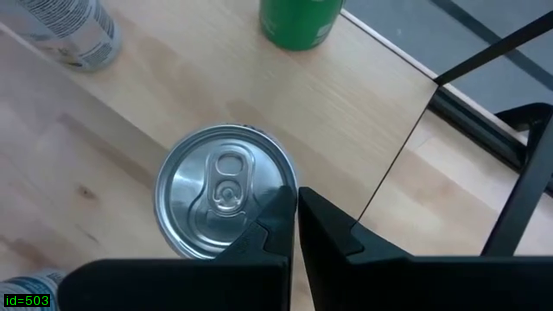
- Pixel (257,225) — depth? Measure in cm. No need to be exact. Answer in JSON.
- {"estimate_cm": 7}
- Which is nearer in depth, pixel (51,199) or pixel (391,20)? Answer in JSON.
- {"estimate": "pixel (51,199)"}
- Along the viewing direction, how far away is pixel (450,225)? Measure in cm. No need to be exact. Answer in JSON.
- {"estimate_cm": 29}
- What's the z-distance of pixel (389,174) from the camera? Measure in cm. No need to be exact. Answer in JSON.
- {"estimate_cm": 29}
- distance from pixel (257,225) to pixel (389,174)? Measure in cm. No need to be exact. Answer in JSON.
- {"estimate_cm": 25}
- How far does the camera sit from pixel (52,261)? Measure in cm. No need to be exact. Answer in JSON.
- {"estimate_cm": 25}
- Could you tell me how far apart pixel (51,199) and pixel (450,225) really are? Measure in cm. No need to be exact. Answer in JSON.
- {"estimate_cm": 39}
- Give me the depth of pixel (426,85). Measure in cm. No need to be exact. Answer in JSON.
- {"estimate_cm": 26}
